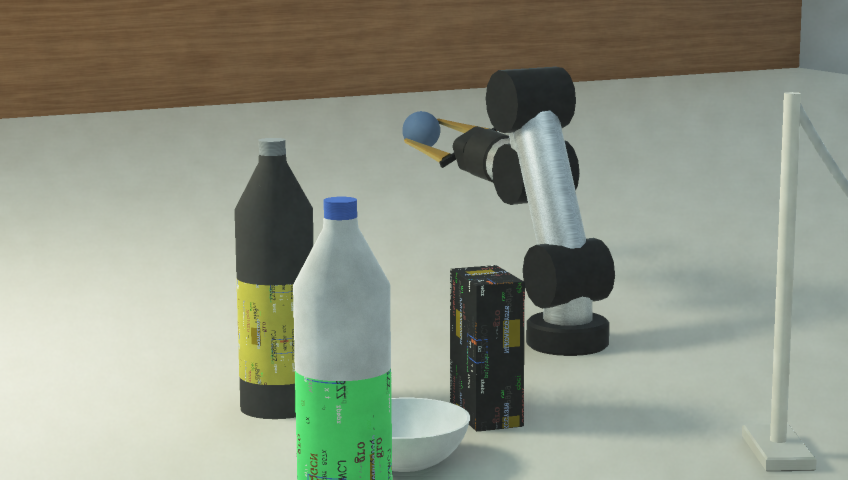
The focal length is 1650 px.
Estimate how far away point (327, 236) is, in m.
1.469
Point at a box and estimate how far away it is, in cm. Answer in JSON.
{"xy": [487, 346], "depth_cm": 179.3}
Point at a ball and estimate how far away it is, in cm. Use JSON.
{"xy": [421, 128], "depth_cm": 242.2}
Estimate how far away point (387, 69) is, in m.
4.810
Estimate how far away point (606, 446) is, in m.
1.760
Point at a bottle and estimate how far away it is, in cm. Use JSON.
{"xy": [269, 281], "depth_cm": 182.4}
